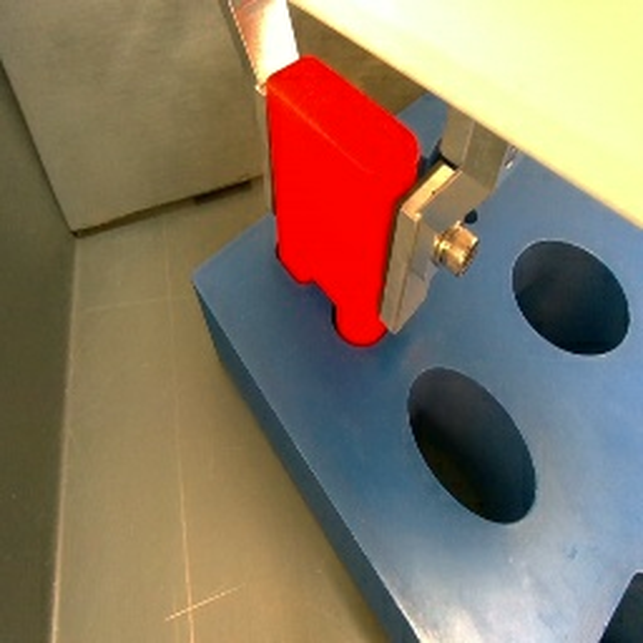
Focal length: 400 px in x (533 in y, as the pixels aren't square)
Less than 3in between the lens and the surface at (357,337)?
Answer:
No.
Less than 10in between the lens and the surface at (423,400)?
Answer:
Yes.
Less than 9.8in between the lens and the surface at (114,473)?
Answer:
Yes.
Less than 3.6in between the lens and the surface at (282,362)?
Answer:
No.
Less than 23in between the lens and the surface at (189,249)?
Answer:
Yes.
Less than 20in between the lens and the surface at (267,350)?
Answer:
Yes.
